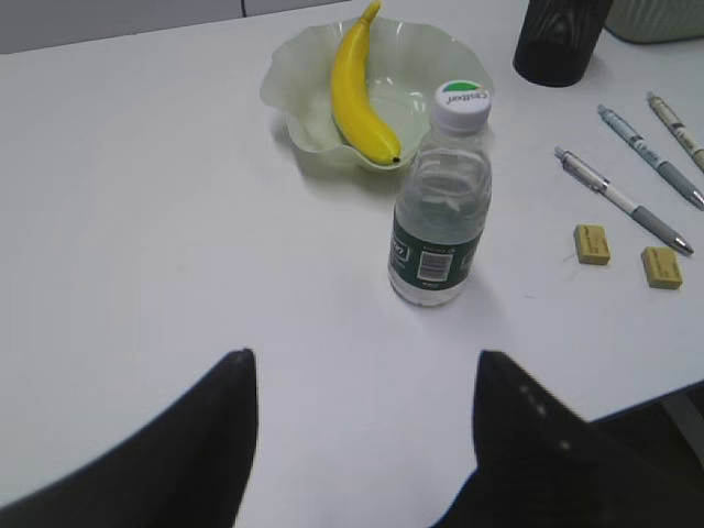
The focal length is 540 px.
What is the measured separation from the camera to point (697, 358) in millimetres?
386

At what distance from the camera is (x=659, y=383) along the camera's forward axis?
1.225 ft

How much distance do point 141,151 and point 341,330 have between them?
271 millimetres

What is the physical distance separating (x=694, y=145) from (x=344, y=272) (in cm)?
36.0

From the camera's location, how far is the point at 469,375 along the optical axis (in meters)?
0.375

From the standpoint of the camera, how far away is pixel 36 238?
0.448 metres

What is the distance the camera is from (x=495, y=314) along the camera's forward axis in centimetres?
40.6

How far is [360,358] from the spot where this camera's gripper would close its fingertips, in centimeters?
26.6

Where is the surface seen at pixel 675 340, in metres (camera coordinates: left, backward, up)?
(-0.234, -0.394, -0.070)

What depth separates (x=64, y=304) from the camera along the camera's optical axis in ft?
1.339

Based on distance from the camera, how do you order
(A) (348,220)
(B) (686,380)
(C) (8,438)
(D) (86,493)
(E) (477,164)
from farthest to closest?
1. (A) (348,220)
2. (B) (686,380)
3. (C) (8,438)
4. (E) (477,164)
5. (D) (86,493)

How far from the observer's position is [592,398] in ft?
1.202

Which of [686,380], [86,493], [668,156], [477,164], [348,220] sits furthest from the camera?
[668,156]

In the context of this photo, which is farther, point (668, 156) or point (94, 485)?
point (668, 156)

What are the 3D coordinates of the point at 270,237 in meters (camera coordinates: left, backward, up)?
(0.068, -0.450, 0.005)

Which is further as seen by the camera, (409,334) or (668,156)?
(668,156)

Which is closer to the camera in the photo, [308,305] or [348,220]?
[308,305]

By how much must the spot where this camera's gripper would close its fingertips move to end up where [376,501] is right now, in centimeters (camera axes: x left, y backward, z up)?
(-1.2, -20.5, -11.8)

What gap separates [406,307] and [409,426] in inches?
3.54

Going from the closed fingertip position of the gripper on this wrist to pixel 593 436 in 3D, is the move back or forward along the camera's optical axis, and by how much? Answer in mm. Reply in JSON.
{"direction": "back", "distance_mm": 36}

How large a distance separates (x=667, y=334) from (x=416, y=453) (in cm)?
20.7

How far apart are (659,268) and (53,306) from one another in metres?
0.460

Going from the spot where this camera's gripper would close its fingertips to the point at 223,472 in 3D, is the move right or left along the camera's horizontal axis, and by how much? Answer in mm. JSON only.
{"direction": "left", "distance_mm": 25}

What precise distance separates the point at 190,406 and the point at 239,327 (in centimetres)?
31.2

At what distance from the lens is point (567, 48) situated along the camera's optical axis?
55.0 cm

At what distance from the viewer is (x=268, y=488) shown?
328 mm

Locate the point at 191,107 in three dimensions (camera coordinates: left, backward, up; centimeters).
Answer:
(16.4, -55.7, 14.0)
